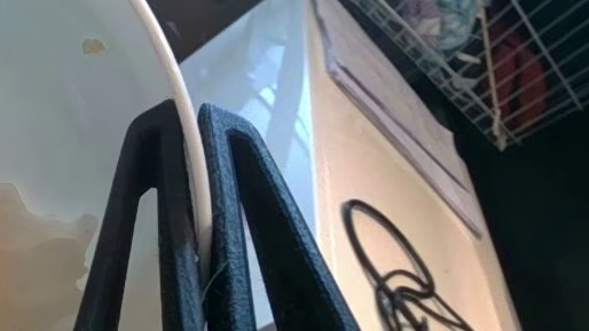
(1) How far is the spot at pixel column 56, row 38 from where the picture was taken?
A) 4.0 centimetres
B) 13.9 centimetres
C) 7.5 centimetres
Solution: B
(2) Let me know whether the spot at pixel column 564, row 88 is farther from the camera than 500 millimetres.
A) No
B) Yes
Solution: B
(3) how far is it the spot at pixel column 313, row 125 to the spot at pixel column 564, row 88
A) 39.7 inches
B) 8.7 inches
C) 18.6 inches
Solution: C
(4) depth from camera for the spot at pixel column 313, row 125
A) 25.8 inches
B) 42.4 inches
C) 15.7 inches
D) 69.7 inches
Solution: A
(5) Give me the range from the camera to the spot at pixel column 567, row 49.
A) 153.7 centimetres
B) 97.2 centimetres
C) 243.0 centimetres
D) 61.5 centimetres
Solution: B
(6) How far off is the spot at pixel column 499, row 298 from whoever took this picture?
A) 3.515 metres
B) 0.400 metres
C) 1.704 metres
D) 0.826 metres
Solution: D
